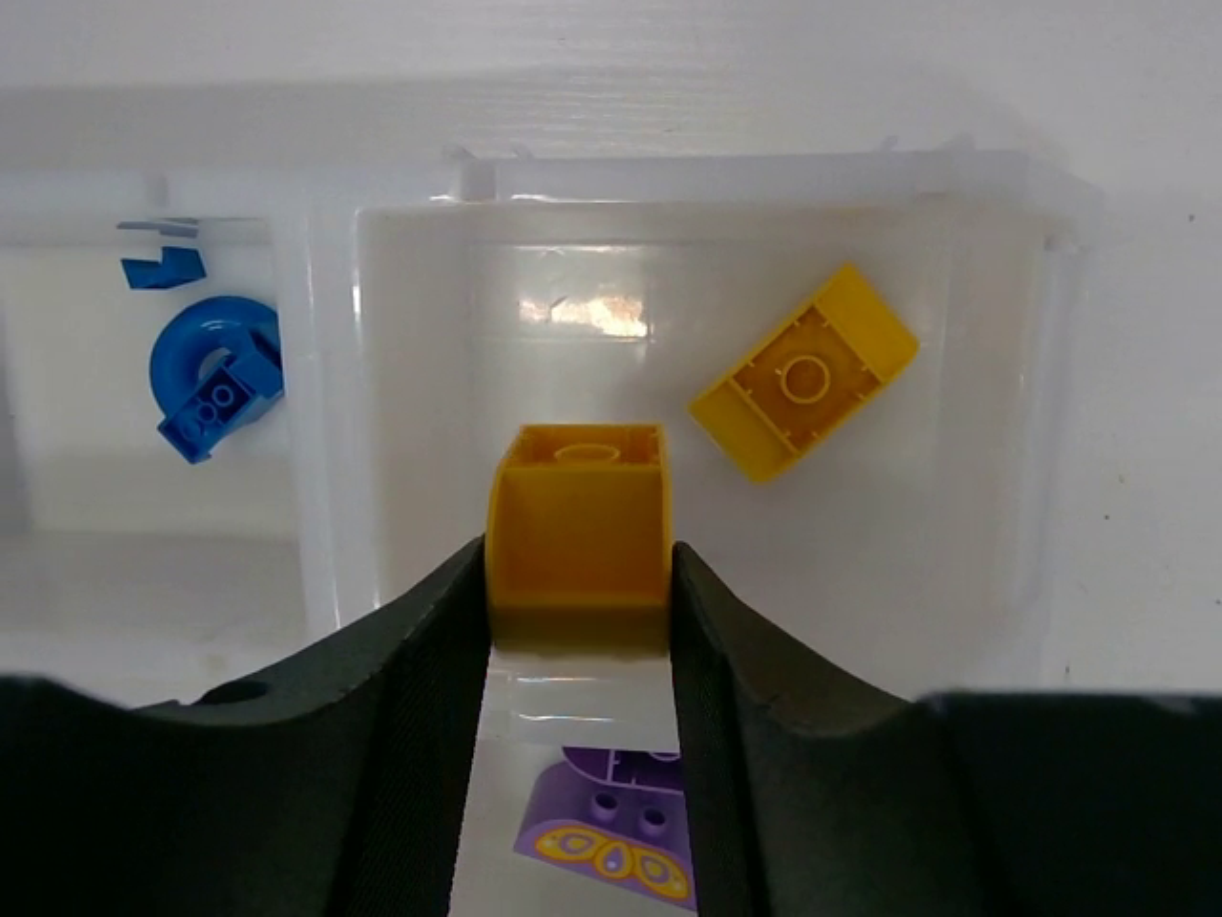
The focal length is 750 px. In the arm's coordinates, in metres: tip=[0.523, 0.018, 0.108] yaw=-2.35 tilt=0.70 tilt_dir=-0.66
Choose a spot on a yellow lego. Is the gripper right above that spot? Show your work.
Yellow lego: at (579, 512)
Going straight down, the gripper lands at: (578, 551)
Offset right in the picture: about 0.002 m
Offset up in the picture: about 0.011 m
Picture right, in the arm's axes = (cos(yaw), sin(yaw)) = (cos(-2.35), sin(-2.35)) = (-0.703, -0.711)
Picture up, in the arm's axes = (-sin(yaw), cos(yaw)) = (0.711, -0.703)
Move = offset right * picture right + offset up * picture up = 0.002 * (-0.703, -0.711) + 0.011 * (0.711, -0.703) = (0.006, -0.009) m
Target = tip + move = (0.523, 0.018) + (0.006, -0.009) = (0.529, 0.009) m
Distance to move = sqrt(0.006^2 + (-0.009)^2) = 0.011 m
Lined up (within 0.02 m)? 0.011 < 0.02, so yes
